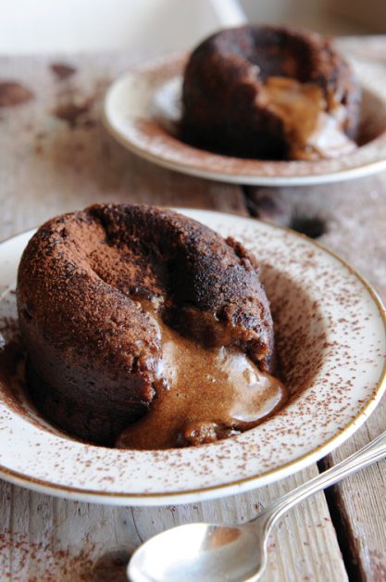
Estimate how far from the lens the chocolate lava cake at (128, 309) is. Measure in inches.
about 12.6 in

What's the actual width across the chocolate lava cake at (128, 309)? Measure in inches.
about 3.0 in

